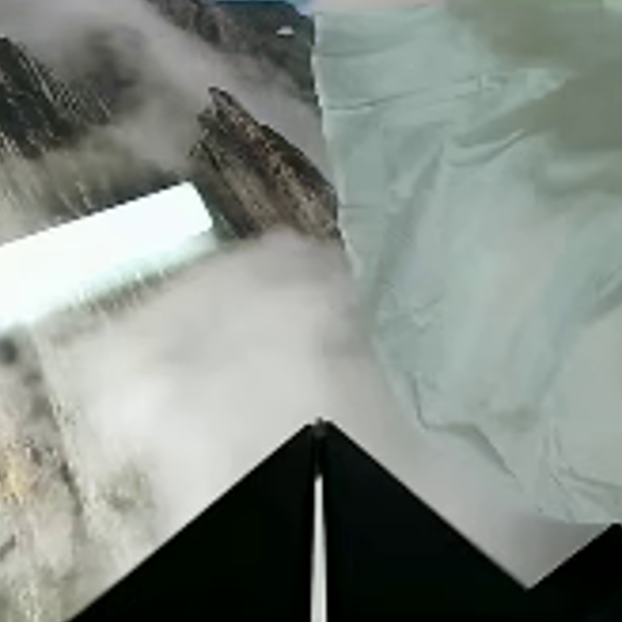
Query: What's the camera depth reading for the spot at pixel (115, 73)? Give it in centimeters. Digits only.
Result: 66.6
Query: Depth of the spot at pixel (293, 365) from the viewer? Give it in centimeters. Digits only.
Result: 64.1
Query: How far are the spot at pixel (115, 73) and the spot at pixel (183, 347) from each other? Give it in centimeters. Digits only.
Result: 21.3
Query: Compute the depth of the spot at pixel (58, 309) in camera coordinates. Give it in centimeters. Digits only.
Result: 58.7
Query: What's the distance to the spot at pixel (62, 244) from the camera position? Give it in centimeters. Digits only.
Result: 60.4
Query: Please tell me the depth of the spot at pixel (20, 96) as seen from the camera. Give it in centimeters. Digits only.
Result: 62.9
